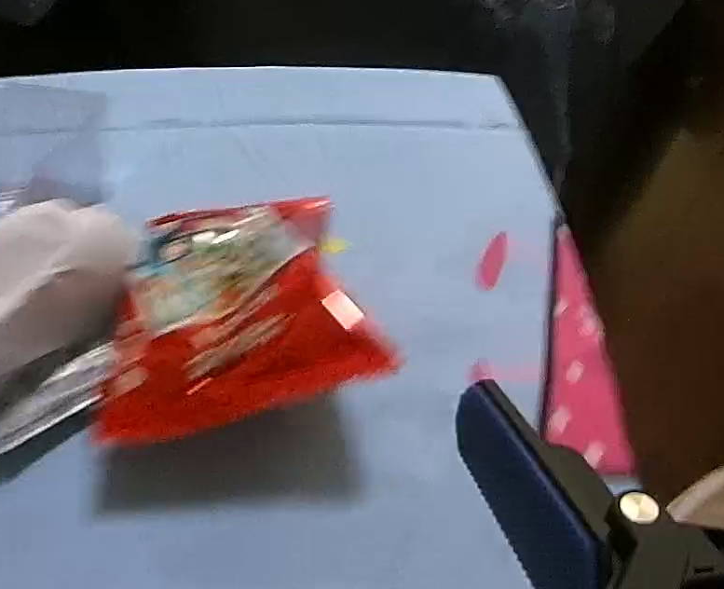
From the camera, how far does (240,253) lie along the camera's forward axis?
0.186m

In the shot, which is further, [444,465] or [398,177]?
[398,177]

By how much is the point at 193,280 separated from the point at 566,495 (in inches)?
5.38

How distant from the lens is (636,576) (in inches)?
2.47

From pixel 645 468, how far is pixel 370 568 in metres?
0.688

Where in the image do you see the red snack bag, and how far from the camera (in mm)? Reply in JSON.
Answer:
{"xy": [245, 322], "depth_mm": 163}

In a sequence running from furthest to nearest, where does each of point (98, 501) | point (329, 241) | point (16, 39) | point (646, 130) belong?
point (646, 130), point (16, 39), point (329, 241), point (98, 501)

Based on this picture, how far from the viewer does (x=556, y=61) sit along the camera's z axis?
18.05 inches

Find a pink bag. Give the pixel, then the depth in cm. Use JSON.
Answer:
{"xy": [583, 368], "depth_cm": 20.1}

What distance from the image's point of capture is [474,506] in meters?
0.168

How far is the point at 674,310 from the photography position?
2.832ft

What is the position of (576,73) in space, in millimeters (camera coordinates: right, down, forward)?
(227, -211, 523)

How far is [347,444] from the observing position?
179mm

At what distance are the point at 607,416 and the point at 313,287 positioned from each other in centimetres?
11.6

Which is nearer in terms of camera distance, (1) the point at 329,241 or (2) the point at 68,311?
(2) the point at 68,311

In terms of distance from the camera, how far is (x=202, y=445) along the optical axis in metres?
0.173

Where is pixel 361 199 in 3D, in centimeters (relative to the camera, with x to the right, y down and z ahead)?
(0.0, -4.1, 25.0)

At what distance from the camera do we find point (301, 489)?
168 millimetres

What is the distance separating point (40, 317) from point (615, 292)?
2.901ft
